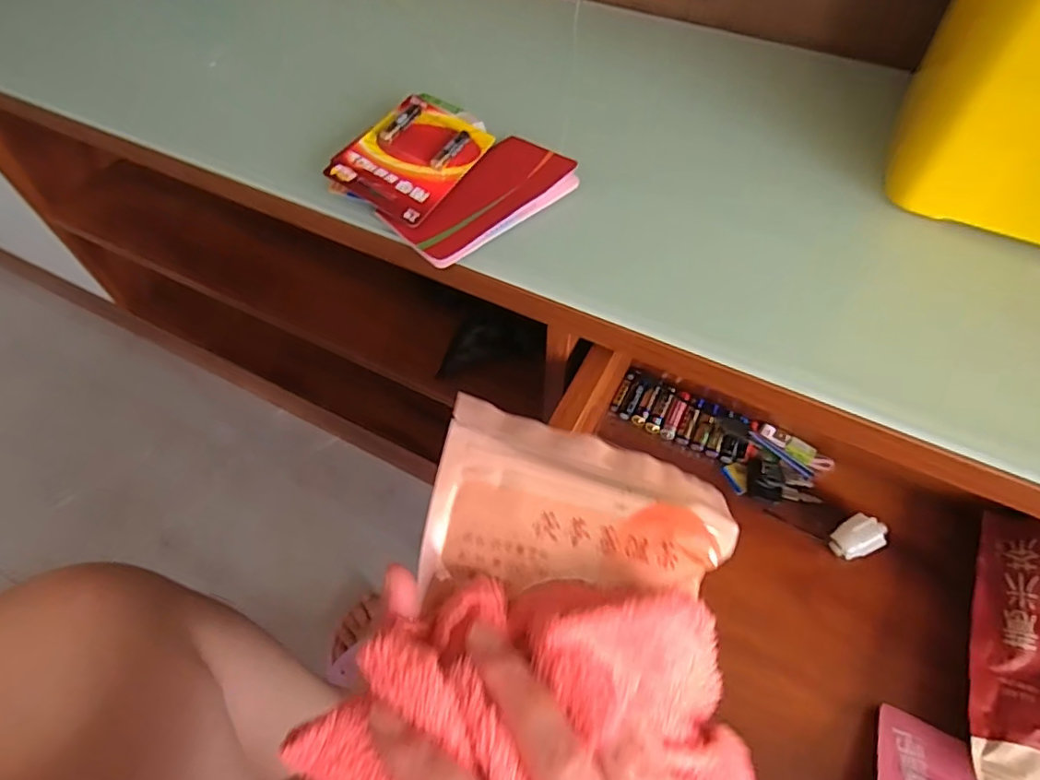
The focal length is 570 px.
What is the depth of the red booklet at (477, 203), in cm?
42.5
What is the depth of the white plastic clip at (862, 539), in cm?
45.4
